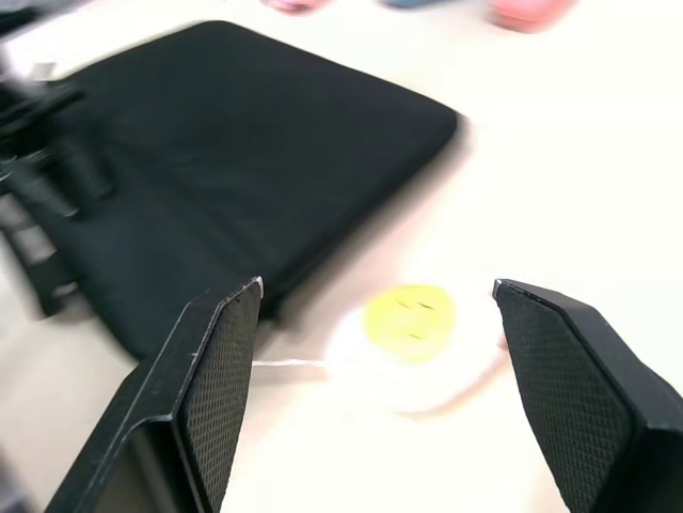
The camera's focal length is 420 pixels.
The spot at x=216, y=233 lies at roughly twenty-four centimetres from the camera.
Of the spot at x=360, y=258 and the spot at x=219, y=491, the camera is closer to the spot at x=219, y=491.
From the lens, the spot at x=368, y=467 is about eighteen centimetres away.
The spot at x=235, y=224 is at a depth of twenty-five centimetres.
